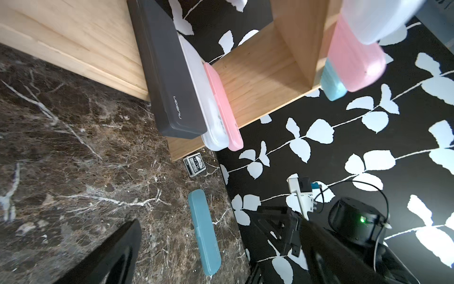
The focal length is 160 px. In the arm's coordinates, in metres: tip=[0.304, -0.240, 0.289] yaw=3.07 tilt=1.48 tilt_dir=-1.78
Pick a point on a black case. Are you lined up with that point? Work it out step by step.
Black case: at (175, 107)
Spot straight below the gripper: below the picture
Error right in the picture ≈ -0.043 m
Error up in the picture ≈ 0.114 m
Picture right, in the arm's axes = (cos(yaw), sin(yaw)) = (cos(3.07), sin(3.07)) = (-0.997, 0.072)
Picture up, in the arm's axes = (-sin(yaw), cos(yaw)) = (-0.072, -0.997)
Move = error right · picture right + error up · picture up = -0.043 · (-0.997, 0.072) + 0.114 · (-0.072, -0.997) = (0.035, -0.117) m
New position = tip + move = (0.304, -0.240) + (0.035, -0.117) = (0.339, -0.357) m
Length of the move = √(0.035² + (-0.117)²) = 0.122 m
Lined up (within 0.02 m)? 0.122 ≥ 0.02, so no
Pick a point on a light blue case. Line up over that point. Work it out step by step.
Light blue case: at (205, 236)
Spot straight below the gripper: below the picture
Error right in the picture ≈ 0.307 m
Error up in the picture ≈ 0.170 m
Picture right, in the arm's axes = (cos(yaw), sin(yaw)) = (cos(3.07), sin(3.07)) = (-0.997, 0.072)
Picture up, in the arm's axes = (-sin(yaw), cos(yaw)) = (-0.072, -0.997)
Move = error right · picture right + error up · picture up = 0.307 · (-0.997, 0.072) + 0.170 · (-0.072, -0.997) = (-0.318, -0.147) m
New position = tip + move = (0.304, -0.240) + (-0.318, -0.147) = (-0.014, -0.387) m
Length of the move = √((-0.318)² + (-0.147)²) = 0.350 m
Lined up before moving (within 0.02 m)? 0.350 ≥ 0.02, so no
